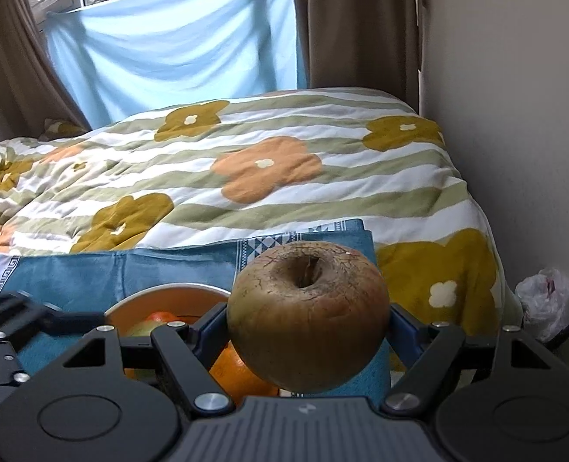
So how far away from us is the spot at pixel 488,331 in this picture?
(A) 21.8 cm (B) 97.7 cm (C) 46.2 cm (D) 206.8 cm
(C) 46.2 cm
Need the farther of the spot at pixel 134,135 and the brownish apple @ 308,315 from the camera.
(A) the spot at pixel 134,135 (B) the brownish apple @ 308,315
(A) the spot at pixel 134,135
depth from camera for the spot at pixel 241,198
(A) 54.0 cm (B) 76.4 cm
(B) 76.4 cm
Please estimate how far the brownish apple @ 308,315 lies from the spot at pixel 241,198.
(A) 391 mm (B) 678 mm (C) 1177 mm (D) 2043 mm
(B) 678 mm
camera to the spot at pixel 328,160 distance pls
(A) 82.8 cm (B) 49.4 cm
(A) 82.8 cm
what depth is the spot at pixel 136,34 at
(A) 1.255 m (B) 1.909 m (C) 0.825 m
(A) 1.255 m
